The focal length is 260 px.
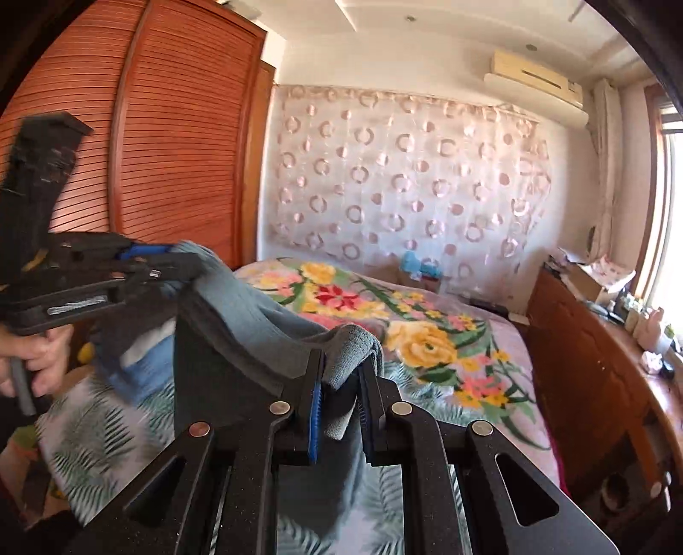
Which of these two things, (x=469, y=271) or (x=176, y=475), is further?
(x=469, y=271)

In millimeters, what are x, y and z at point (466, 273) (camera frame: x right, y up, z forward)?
(966, 171, 1854)

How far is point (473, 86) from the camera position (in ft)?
4.293

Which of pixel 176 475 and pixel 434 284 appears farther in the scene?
pixel 434 284

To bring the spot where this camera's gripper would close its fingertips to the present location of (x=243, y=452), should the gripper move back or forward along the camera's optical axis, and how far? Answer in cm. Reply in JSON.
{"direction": "back", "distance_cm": 6.8}

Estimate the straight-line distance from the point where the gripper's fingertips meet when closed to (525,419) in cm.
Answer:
90.6

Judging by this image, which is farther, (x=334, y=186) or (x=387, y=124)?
(x=334, y=186)

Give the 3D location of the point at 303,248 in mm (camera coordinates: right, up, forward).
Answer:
(-287, 404, 2237)

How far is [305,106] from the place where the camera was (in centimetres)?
174.0

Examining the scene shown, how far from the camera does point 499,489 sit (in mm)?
45

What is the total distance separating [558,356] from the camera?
117.1 cm

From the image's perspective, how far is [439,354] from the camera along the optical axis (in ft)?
3.076

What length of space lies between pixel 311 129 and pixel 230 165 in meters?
1.053

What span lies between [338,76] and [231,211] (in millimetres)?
1458

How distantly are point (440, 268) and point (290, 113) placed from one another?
1721mm

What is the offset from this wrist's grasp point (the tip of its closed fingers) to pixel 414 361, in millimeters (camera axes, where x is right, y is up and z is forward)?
(267, -192, 766)

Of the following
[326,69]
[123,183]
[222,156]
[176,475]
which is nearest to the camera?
[176,475]

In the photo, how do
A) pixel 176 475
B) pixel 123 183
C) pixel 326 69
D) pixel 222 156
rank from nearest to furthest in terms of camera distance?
1. pixel 176 475
2. pixel 123 183
3. pixel 222 156
4. pixel 326 69

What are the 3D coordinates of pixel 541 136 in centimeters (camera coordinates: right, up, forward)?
(148.5, 115.8, 126.1)

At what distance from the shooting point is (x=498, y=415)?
2.261 feet

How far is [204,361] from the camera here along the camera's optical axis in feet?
0.499

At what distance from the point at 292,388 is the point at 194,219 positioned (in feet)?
3.649

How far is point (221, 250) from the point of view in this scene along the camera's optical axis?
1.215 metres

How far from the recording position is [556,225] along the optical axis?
1481 mm

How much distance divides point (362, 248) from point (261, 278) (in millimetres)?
1037

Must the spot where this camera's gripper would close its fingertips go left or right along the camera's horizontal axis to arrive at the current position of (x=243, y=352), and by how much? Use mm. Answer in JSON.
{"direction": "left", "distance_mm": 53}

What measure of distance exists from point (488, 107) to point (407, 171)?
83.6 centimetres
